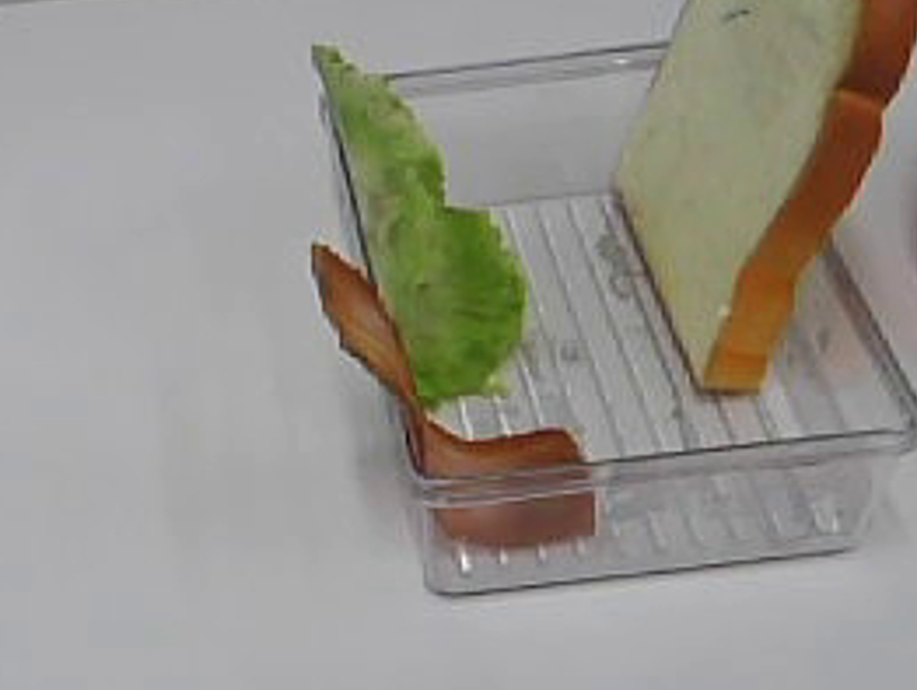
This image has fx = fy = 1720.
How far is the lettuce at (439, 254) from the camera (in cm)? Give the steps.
True span ~ 10.1 cm
Edge pixels: (367, 73), (493, 389)
Apparent span = sqrt((493 - 367)**2 + (389 - 73)**2) = 340 px
Depth = focal length * true span / apparent span = 1720 * 10.1 / 340 = 51.1 cm
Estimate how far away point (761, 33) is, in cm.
49.0
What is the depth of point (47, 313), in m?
0.565
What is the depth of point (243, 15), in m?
0.682
